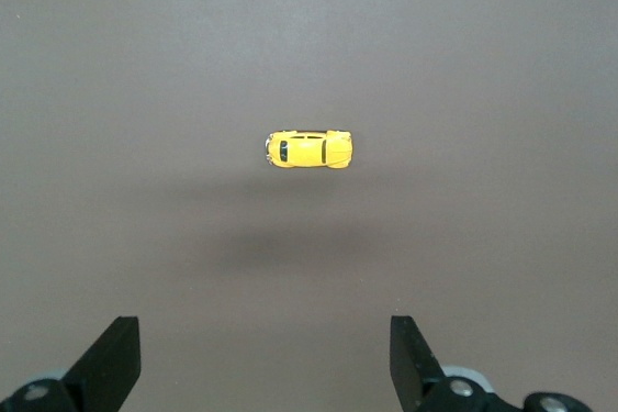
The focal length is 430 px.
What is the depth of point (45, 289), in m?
0.585
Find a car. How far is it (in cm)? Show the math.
Pixel: (310, 148)
Edge pixels: (266, 149), (352, 149)
Size in pixels = 352 - 266 = 86 px
True size ≈ 10.9 cm
Distance from the camera = focal length · true size / size in pixels = 430 · 10.9 / 86 = 54.5 cm
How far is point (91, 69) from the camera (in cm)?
53.2
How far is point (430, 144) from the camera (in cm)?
55.7
